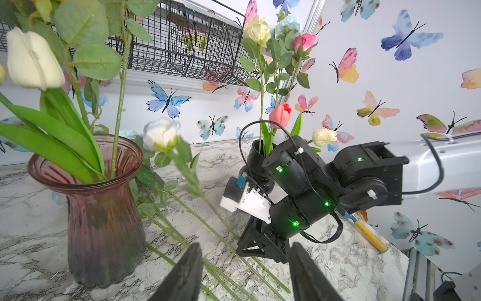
end effector centering move for the pink tulip at pixel column 281, row 114 (metres) ... right by 0.064, up by 0.016
left/right shift for the black vase at pixel column 252, row 162 (metres) ... right by 0.025
fingertip approach distance the pink tulip at pixel column 281, row 114 (metres) ... 0.212
